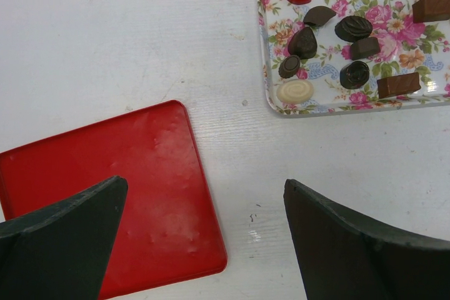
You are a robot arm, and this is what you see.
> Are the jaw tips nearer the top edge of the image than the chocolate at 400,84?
no
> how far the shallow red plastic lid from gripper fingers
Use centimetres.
19.1
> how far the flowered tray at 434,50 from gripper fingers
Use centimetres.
30.4
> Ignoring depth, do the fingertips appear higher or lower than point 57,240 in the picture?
higher
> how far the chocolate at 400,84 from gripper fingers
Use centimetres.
25.3
